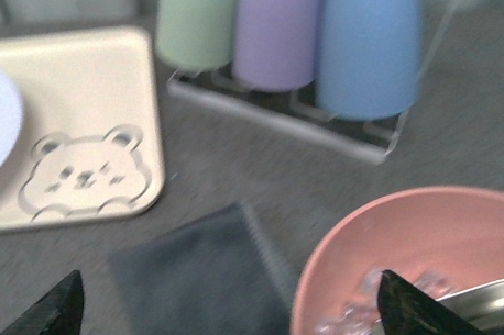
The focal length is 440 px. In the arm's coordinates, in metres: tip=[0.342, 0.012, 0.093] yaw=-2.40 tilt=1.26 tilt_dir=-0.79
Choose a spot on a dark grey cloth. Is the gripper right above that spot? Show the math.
Dark grey cloth: pixel (207, 289)
Spot straight below the gripper: below the image
Error right in the image ~ -0.011 m
Error up in the image ~ 0.108 m
Image right, in the arm's axes = (cos(yaw), sin(yaw)) = (cos(-2.40), sin(-2.40)) = (-0.737, -0.675)
Image up, in the arm's axes = (-sin(yaw), cos(yaw)) = (0.675, -0.737)
Move = error right * image right + error up * image up = -0.011 * (-0.737, -0.675) + 0.108 * (0.675, -0.737) = (0.081, -0.072) m
Goal = tip + move = (0.342, 0.012) + (0.081, -0.072) = (0.423, -0.060) m
Distance to move = sqrt(0.081**2 + (-0.072)**2) = 0.108 m
Lined up (within 0.02 m)? 0.108 >= 0.02, so no
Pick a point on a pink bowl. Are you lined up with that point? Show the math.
Pink bowl: pixel (469, 234)
Spot straight below the gripper: below the image
Error right in the image ~ 0.157 m
Error up in the image ~ 0.111 m
Image right, in the arm's axes = (cos(yaw), sin(yaw)) = (cos(-2.40), sin(-2.40)) = (-0.737, -0.675)
Image up, in the arm's axes = (-sin(yaw), cos(yaw)) = (0.675, -0.737)
Move = error right * image right + error up * image up = 0.157 * (-0.737, -0.675) + 0.111 * (0.675, -0.737) = (-0.041, -0.188) m
Goal = tip + move = (0.342, 0.012) + (-0.041, -0.188) = (0.301, -0.176) m
Distance to move = sqrt((-0.041)**2 + (-0.188)**2) = 0.192 m
Lined up (within 0.02 m)? 0.192 >= 0.02, so no
